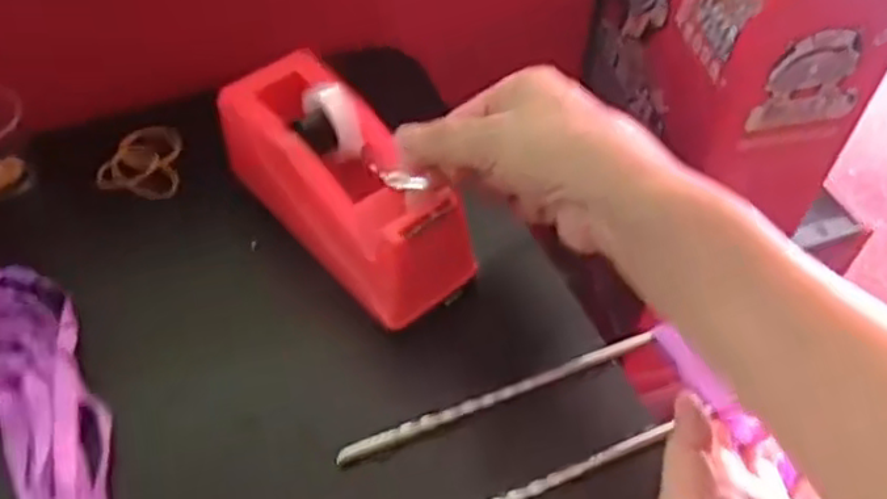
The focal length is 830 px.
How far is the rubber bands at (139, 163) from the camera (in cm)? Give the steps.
Edges: (96, 175), (179, 175)
Real size ≈ 5.0 cm
Apparent size = 179 - 96 = 83 px
Depth = focal length × real size / apparent size = 830 × 5.0 / 83 = 50.0 cm
